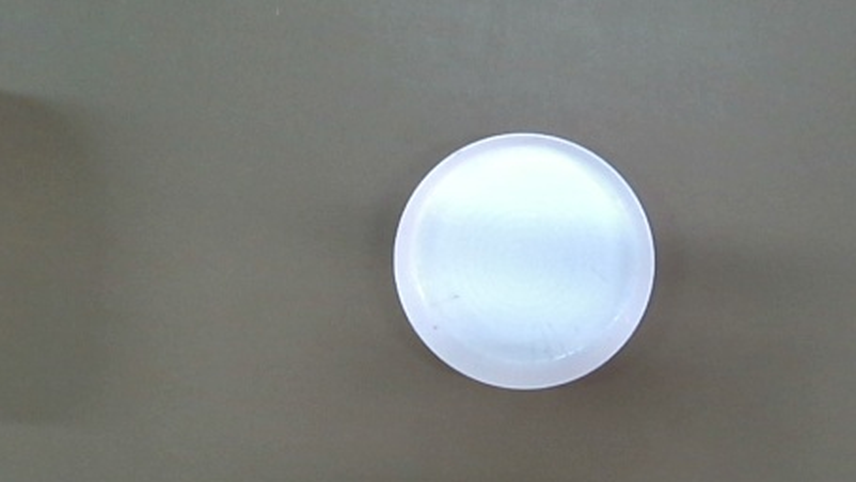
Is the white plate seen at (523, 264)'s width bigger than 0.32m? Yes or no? no
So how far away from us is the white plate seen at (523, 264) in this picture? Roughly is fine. around 54cm
